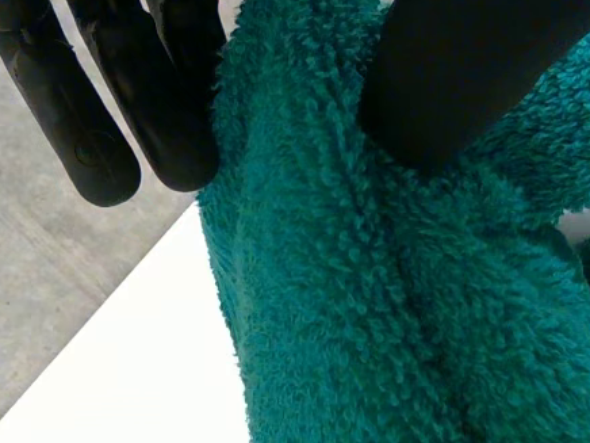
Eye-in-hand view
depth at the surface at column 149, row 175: 71.3 centimetres
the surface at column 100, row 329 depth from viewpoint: 60.5 centimetres
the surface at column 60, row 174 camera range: 63.6 centimetres
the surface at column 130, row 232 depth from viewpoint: 69.4 centimetres
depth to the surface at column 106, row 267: 67.2 centimetres
